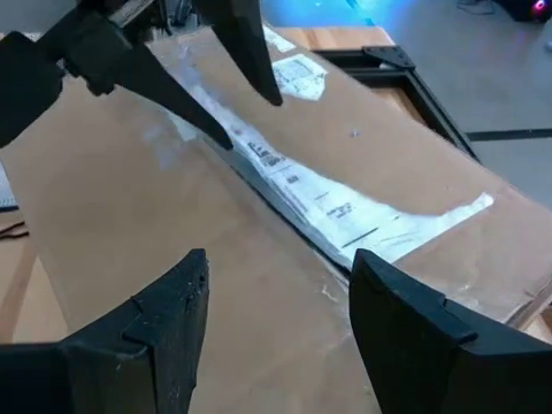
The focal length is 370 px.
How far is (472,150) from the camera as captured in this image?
0.433 meters

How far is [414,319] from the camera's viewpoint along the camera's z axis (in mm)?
71

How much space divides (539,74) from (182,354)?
2.787 m

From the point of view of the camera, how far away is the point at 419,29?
252.7 centimetres

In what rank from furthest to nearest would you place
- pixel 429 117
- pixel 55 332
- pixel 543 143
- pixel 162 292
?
pixel 543 143, pixel 429 117, pixel 55 332, pixel 162 292

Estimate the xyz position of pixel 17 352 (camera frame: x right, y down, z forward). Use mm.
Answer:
(-25, 14, 34)

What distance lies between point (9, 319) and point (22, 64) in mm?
222

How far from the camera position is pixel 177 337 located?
0.070 metres

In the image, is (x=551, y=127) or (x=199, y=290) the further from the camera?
(x=551, y=127)

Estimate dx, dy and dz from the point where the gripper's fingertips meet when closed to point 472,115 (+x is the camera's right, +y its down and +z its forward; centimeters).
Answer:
(96.7, -47.3, 181.5)

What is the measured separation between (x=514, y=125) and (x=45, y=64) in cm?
217.7

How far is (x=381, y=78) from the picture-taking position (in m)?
0.524

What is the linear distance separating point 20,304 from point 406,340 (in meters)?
0.314

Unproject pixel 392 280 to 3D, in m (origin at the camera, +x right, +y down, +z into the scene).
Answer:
(0.026, 0.016, 0.086)

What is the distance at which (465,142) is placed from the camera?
443 millimetres

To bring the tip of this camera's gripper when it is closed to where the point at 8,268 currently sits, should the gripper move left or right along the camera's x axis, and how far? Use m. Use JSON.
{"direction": "left", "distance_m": 0.230}

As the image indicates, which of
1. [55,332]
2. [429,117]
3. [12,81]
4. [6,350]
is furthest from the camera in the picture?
[429,117]

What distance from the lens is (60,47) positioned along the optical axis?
14.9cm

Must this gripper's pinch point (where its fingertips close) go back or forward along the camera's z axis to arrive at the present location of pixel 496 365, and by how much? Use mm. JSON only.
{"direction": "back", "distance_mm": 57}

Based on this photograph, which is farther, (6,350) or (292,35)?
(292,35)

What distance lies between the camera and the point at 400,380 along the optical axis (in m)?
0.077

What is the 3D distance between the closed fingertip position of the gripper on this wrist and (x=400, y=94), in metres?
0.477

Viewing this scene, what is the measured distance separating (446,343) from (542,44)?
3.155 m

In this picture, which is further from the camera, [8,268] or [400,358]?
[8,268]

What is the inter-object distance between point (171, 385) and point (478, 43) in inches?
115.46

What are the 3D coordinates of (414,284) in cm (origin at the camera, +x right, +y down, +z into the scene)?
(3.0, 1.7, 8.5)

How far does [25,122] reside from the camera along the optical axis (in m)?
0.143
